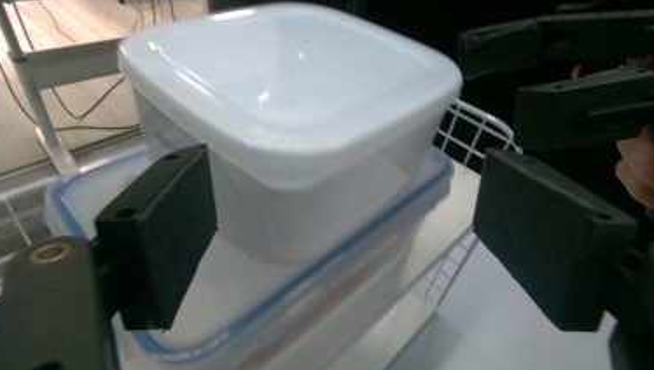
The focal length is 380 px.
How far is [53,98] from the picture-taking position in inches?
70.42

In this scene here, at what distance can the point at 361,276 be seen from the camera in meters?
0.221

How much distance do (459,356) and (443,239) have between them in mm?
224

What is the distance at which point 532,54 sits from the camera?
0.669 feet

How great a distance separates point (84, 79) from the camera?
1.495m

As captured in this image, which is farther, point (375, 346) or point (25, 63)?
point (25, 63)

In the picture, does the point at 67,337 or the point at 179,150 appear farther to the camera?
the point at 179,150

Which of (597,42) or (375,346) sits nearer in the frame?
(597,42)

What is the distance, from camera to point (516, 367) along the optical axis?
42.8cm

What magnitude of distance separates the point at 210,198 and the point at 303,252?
6.7 cm

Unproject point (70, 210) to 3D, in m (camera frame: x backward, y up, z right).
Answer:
(-0.166, -0.011, -0.114)

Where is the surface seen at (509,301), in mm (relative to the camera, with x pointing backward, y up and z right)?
(-494, -150, 236)

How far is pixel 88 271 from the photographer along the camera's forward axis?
2.44 inches

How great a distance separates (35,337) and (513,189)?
0.322ft

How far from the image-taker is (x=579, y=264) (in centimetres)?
7.6

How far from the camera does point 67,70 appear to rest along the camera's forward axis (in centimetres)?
142.1

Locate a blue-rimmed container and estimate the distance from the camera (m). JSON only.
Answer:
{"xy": [315, 276], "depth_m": 0.160}

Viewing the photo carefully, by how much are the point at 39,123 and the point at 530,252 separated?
1.794 metres
